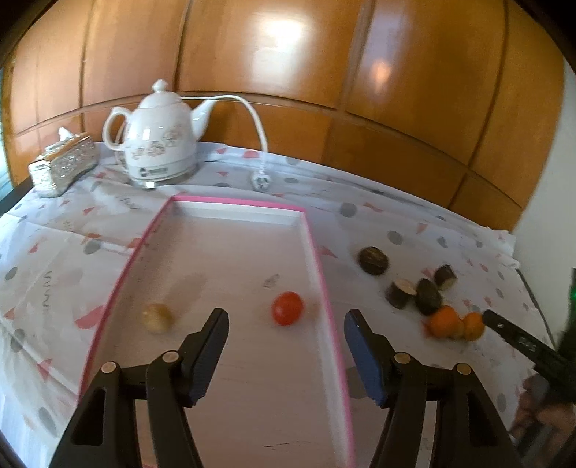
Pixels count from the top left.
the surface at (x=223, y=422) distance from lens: 11.2 centimeters
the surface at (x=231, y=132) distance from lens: 46.7 centimeters
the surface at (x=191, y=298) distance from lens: 19.2 centimeters
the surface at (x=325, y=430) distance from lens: 11.7 centimeters
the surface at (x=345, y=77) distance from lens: 37.8 centimeters
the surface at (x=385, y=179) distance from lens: 50.6 centimeters
